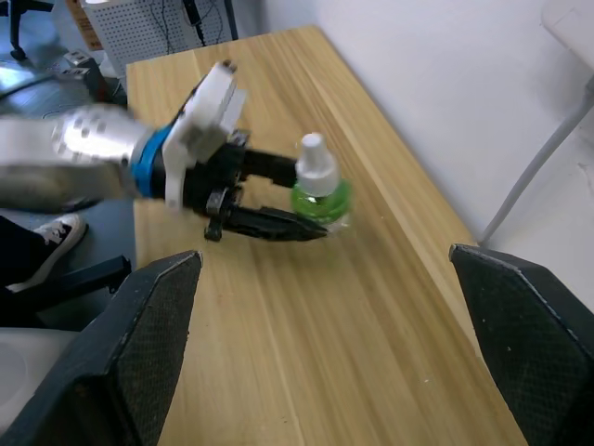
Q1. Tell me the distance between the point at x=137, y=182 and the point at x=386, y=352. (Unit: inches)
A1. Around 8.6 in, point to point.

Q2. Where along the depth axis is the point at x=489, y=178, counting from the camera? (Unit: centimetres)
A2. 29.7 cm from the camera.

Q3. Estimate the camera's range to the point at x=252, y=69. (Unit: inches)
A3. Looks like 19.7 in.

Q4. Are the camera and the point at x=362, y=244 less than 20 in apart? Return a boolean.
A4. True

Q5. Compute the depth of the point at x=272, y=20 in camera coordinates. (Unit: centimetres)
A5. Maybe 84.5 cm.

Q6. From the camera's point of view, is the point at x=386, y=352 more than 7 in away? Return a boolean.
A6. True

